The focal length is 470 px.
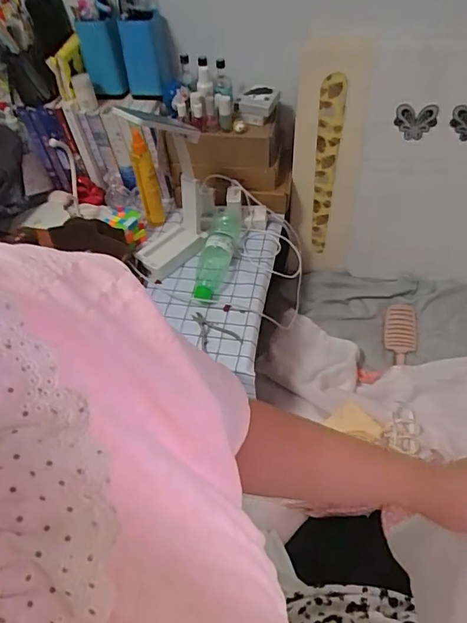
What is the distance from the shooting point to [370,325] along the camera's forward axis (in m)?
1.113

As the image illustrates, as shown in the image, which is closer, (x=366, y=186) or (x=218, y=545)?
(x=218, y=545)

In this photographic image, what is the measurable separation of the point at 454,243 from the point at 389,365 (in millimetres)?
380

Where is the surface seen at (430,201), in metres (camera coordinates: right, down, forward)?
(0.468, -0.262, 1.111)

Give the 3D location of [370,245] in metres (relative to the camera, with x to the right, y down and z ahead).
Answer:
(0.389, -0.187, 1.326)

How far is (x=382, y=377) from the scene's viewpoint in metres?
1.015

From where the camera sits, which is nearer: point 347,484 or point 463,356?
point 347,484

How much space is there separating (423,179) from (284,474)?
2.877 ft

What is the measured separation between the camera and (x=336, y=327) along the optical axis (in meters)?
1.107

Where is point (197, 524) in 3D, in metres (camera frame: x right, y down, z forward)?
(-0.018, 0.107, 0.235)

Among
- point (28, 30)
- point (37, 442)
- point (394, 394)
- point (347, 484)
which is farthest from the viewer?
point (394, 394)

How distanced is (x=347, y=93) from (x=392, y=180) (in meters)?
0.254

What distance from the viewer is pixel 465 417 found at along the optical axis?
0.939 m

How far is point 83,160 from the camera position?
39.98 inches

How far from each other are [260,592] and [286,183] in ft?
2.864

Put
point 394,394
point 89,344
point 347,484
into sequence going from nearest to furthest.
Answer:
point 89,344 < point 347,484 < point 394,394

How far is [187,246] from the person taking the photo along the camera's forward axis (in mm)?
947

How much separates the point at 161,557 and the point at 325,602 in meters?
0.598

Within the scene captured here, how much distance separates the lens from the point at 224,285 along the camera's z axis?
904 millimetres

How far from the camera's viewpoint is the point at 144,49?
2.905 ft

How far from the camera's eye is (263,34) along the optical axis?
30.46 inches

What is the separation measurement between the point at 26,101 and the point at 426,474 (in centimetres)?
96.1
